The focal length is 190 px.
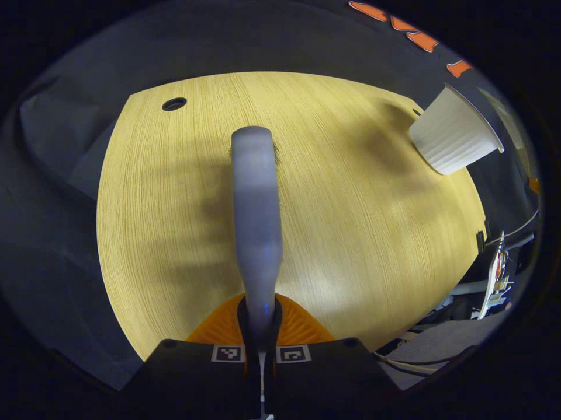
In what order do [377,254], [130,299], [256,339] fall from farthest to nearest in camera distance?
[377,254]
[130,299]
[256,339]

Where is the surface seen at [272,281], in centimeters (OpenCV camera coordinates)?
(-0.4, 4.8, 10.3)

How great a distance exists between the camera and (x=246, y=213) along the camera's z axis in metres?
0.101

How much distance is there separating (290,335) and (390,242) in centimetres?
19.5

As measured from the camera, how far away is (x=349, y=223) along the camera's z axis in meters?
0.209

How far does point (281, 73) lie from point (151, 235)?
39.9cm

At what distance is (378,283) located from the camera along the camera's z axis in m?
0.193

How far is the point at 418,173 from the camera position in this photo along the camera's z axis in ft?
0.891

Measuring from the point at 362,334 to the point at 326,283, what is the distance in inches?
4.18

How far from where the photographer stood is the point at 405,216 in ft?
0.764

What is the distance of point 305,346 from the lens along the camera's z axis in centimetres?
6.4

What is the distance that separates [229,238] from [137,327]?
0.171 m

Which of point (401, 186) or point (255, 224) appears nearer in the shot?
point (255, 224)

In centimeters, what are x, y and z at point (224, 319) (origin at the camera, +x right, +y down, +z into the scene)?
(-3.2, 7.5, 9.1)

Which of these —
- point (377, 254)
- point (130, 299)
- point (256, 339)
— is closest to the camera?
point (256, 339)

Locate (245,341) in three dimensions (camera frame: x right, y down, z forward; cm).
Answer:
(-1.5, 7.6, 7.2)

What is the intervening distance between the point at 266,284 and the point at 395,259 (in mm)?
197

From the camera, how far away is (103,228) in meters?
0.145

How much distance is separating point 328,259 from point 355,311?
0.084 m

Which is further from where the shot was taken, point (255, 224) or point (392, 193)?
point (392, 193)

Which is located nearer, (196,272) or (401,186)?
(196,272)

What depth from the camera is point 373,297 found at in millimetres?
186

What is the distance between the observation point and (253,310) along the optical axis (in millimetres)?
98
